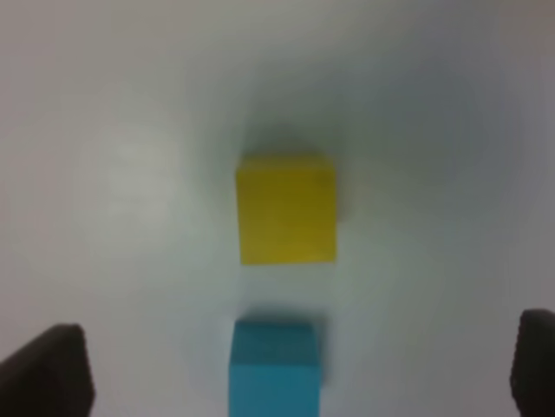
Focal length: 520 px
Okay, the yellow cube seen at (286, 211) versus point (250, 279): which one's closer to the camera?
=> The yellow cube seen at (286, 211).
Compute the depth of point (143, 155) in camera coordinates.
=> 24.5 cm.
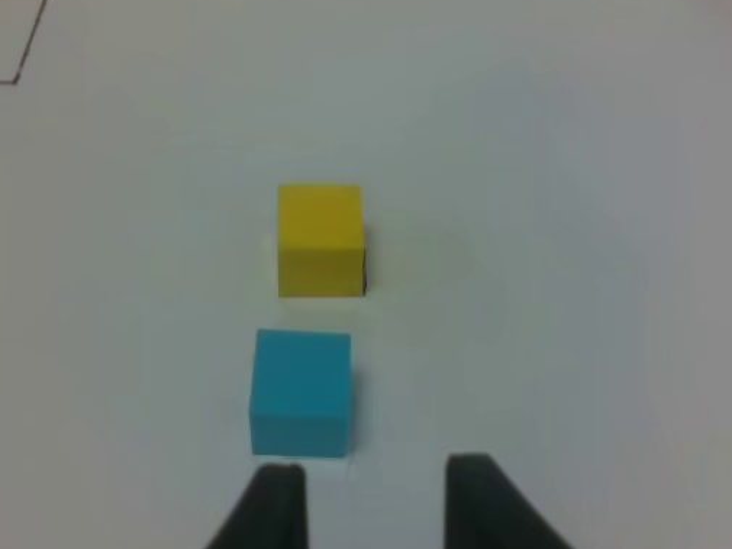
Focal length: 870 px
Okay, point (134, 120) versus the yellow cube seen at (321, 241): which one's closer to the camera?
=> The yellow cube seen at (321, 241).
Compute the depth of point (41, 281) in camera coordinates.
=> 42.8 cm.
